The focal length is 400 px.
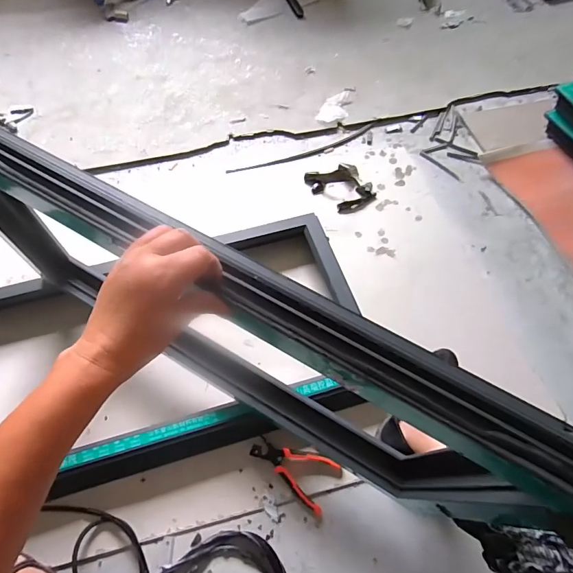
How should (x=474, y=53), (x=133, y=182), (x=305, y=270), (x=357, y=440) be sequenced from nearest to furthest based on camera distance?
(x=357, y=440) < (x=305, y=270) < (x=133, y=182) < (x=474, y=53)

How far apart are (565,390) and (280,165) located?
2.975 feet

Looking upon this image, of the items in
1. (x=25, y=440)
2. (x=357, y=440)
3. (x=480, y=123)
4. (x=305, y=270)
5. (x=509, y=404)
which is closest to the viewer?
(x=25, y=440)

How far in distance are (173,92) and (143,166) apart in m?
0.34

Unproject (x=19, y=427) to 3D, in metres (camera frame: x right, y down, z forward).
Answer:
(-0.179, 0.094, 0.255)

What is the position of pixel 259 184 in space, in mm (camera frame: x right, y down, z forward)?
(-80, -294, 1146)

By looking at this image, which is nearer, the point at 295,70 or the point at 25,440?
the point at 25,440

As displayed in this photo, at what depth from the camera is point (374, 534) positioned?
764 millimetres

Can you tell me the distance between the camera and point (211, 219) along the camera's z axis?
42.96 inches

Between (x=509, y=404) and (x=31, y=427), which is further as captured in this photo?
(x=509, y=404)

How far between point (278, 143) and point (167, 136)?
342mm

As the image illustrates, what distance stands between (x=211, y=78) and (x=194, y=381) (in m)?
1.04

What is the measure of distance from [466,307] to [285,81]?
92.9cm

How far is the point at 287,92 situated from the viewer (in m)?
1.31

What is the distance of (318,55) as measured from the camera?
1.44 meters

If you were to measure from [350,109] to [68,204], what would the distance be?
1.13m

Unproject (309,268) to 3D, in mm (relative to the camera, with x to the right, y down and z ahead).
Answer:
(55, -45, 992)

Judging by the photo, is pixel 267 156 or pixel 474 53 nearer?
pixel 267 156

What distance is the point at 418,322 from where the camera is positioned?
3.246ft

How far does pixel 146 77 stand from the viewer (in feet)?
4.34

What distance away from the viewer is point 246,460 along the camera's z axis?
0.78 m

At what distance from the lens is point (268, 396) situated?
762 mm

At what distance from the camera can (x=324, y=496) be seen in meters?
0.77
